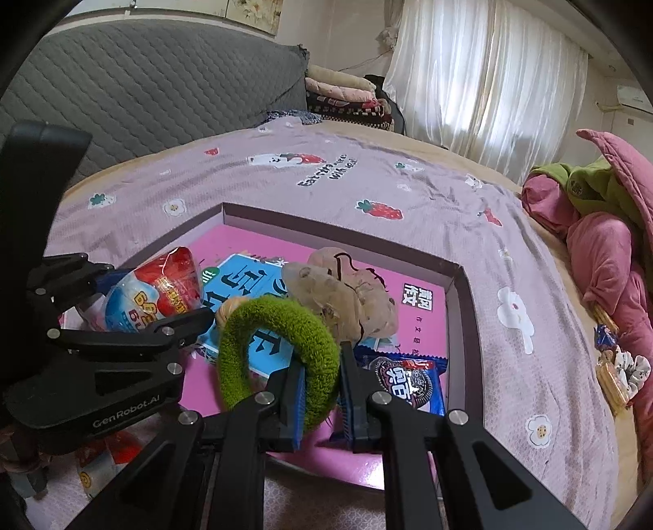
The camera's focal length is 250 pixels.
The distance between the lens and the shallow box @ column 457, row 294 is 9.0 in.
In this image, the depth of the lilac strawberry-print blanket @ column 367, row 184 is roughly 18.4 in.
From the lens, the Oreo packet @ column 408, row 379 is about 5.3 in away.
Relative to pixel column 238, row 319, pixel column 416, row 359 is further back by 1.2 in.
The range from the camera to the beige scrunchie @ column 347, row 294 is 6.1 in.
Looking at pixel column 490, row 393 and pixel column 142, row 273, the one further back is pixel column 490, row 393.
